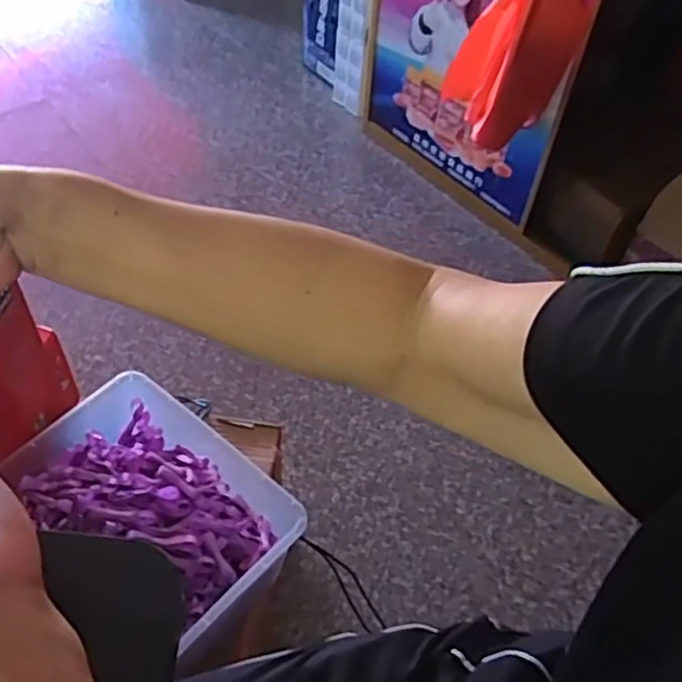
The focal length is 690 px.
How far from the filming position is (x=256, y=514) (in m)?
0.764

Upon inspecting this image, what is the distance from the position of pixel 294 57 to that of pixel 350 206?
0.800 metres

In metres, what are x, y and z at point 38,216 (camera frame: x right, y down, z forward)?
(-0.147, -0.060, 0.324)

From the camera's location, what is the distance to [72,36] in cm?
232.3

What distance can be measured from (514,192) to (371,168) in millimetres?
428

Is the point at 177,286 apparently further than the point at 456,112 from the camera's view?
No

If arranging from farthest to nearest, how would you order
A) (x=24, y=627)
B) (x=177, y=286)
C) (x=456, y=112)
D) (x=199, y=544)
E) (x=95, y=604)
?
(x=456, y=112)
(x=199, y=544)
(x=177, y=286)
(x=95, y=604)
(x=24, y=627)

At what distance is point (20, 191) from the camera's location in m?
0.317

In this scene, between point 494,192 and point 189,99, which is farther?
point 189,99

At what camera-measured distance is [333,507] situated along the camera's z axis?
3.867ft

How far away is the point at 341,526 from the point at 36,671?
0.957 metres

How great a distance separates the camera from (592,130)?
82.87 inches

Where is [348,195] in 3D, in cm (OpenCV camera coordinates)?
(0.9, -36.6, 179.4)

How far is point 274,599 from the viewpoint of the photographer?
1.051m

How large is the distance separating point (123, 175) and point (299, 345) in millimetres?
1653

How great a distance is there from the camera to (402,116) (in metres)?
1.872

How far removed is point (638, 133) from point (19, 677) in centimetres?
218.8

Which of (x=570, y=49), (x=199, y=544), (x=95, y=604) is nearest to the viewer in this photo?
(x=95, y=604)

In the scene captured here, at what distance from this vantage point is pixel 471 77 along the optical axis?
4.805 feet

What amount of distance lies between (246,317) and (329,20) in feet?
6.104

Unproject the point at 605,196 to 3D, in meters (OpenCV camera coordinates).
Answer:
(0.560, -0.308, 1.587)

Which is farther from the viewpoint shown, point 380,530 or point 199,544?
point 380,530

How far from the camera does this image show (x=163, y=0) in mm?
2623
